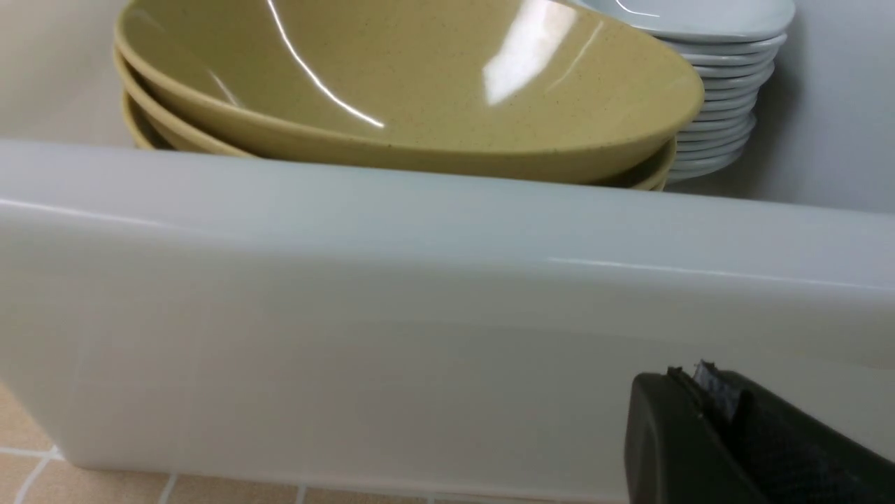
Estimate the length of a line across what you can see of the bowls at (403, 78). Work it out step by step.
Physical size ≈ 19.8 cm
Edge pixels: (114, 55), (702, 103)
Apparent size = √((702 − 114)² + (103 − 55)²) = 590 px
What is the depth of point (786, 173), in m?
0.38
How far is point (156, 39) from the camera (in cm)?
24.1
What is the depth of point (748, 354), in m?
0.14
